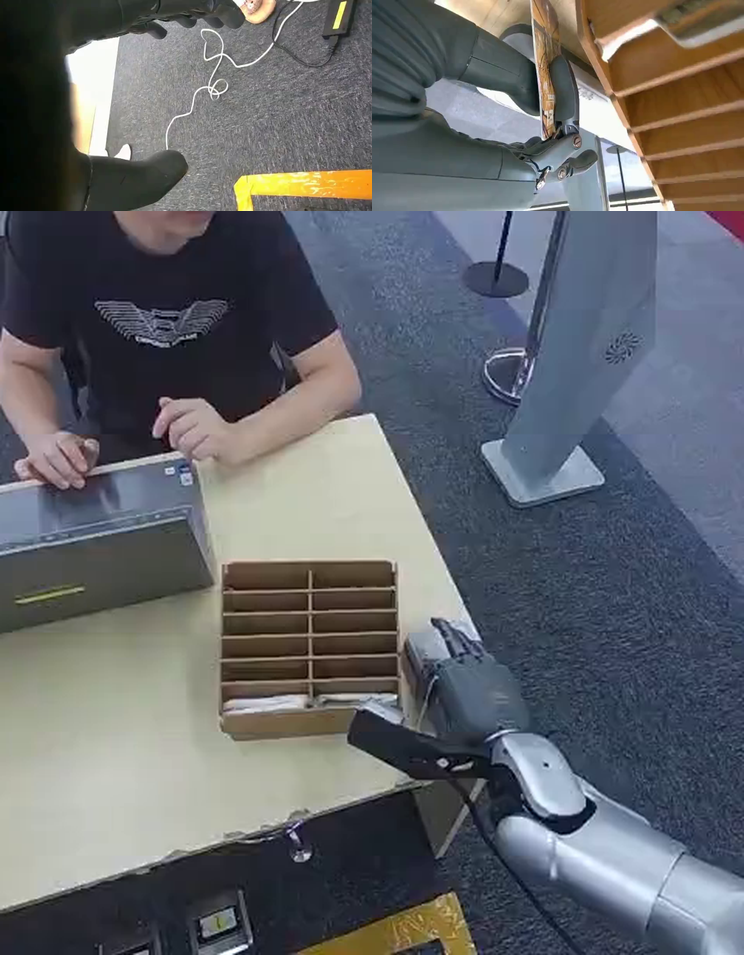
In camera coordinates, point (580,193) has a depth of 1.168 meters.
